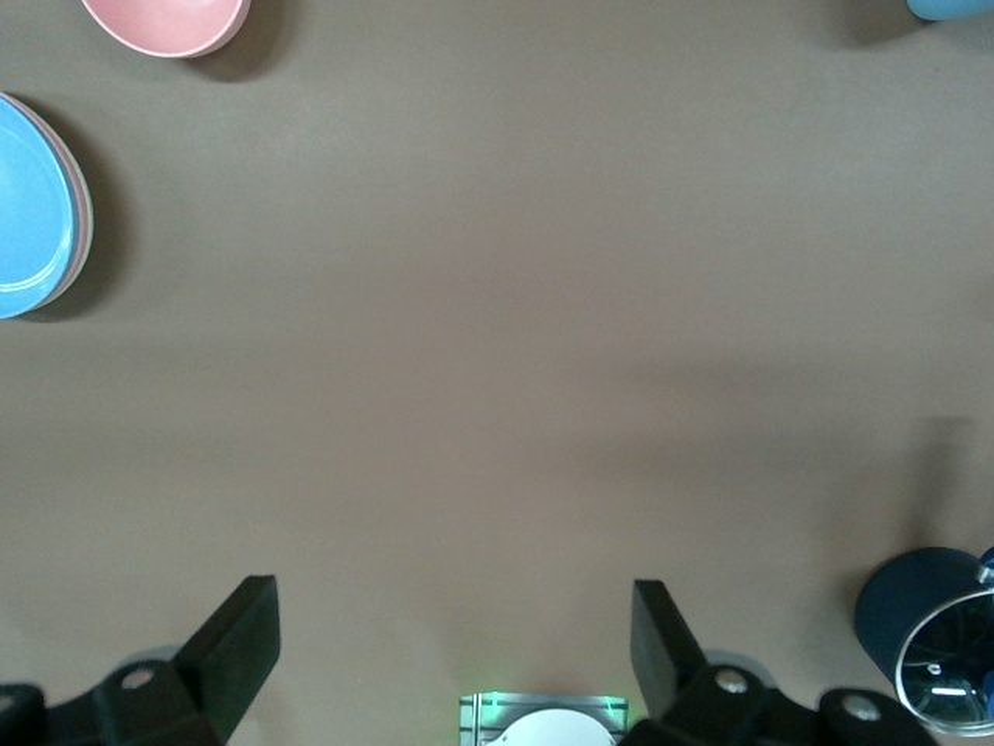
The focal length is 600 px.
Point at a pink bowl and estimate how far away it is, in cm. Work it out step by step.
Pixel: (165, 24)
Edge pixels: (103, 29), (239, 29)
Size in the image = 239 − 103 = 136 px
Actual size ≈ 10.4 cm
Distance from the camera = focal length × actual size ÷ size in the image = 600 × 10.4 ÷ 136 = 45.9 cm
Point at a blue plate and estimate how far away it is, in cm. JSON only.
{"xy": [33, 204], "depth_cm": 53.1}
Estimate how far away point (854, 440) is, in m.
0.60
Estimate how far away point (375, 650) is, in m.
0.67
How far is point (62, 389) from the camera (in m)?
0.59
